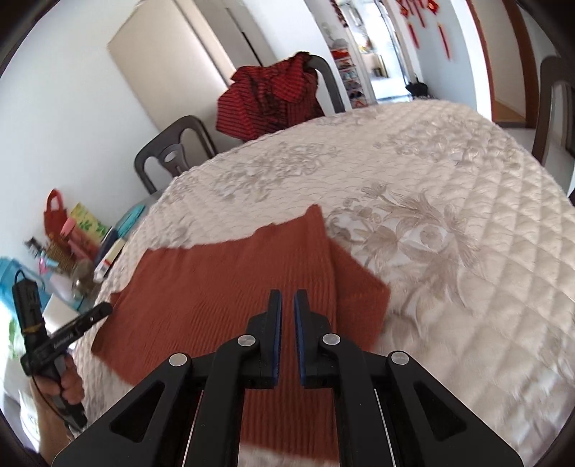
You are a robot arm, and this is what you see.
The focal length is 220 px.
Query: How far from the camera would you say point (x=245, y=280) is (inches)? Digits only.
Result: 7.7
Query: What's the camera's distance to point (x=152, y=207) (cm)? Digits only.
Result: 55.9
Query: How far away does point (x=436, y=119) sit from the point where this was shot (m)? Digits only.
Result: 0.272
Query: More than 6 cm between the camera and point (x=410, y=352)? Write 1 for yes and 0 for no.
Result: 1
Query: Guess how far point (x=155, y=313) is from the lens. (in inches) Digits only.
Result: 8.4
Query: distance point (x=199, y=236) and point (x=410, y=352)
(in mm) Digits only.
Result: 297
